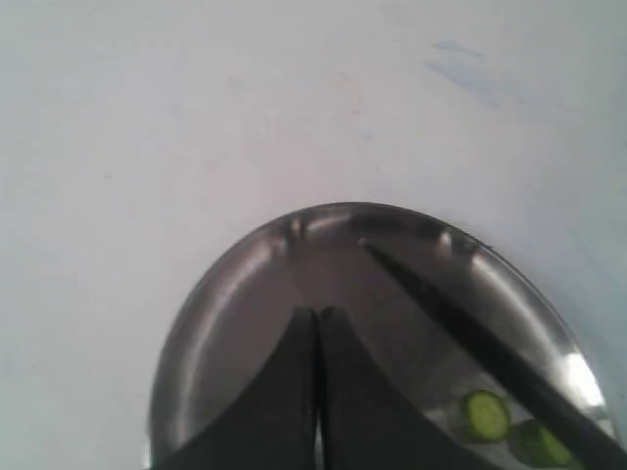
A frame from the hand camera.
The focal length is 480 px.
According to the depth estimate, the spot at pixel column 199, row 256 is 12.2 in from the camera.
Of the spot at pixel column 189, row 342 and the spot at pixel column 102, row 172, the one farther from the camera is the spot at pixel column 102, row 172.
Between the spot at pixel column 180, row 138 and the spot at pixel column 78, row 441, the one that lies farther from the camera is the spot at pixel column 180, row 138.
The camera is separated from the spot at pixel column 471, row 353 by 12.3 in.
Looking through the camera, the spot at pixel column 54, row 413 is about 9.5 in away.
